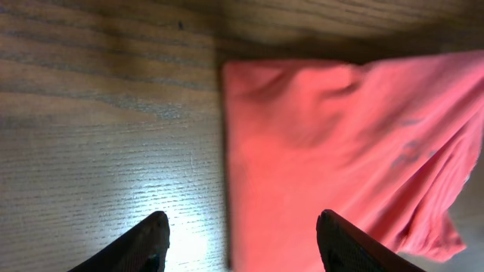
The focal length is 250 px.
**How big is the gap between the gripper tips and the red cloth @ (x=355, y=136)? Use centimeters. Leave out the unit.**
16.6

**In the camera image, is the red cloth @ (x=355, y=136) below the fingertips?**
no

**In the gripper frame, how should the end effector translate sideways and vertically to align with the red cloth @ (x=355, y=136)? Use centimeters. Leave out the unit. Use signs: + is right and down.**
[10.2, 2.5]

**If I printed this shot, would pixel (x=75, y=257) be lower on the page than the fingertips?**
yes

